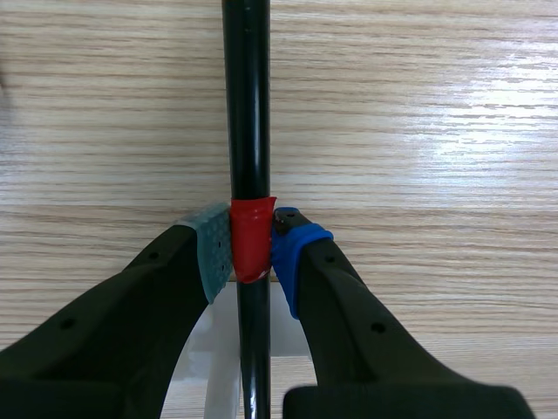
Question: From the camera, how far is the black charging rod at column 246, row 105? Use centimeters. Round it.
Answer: Approximately 9 centimeters.

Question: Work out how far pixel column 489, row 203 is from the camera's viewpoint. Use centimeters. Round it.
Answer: It's about 14 centimeters away.

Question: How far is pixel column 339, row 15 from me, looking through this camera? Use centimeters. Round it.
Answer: It's about 10 centimeters away.

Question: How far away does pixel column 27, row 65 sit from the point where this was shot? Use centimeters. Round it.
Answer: Approximately 10 centimeters.

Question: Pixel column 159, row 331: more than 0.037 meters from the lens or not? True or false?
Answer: true

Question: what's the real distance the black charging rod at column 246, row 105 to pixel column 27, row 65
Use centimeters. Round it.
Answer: Straight line: 7 centimeters.

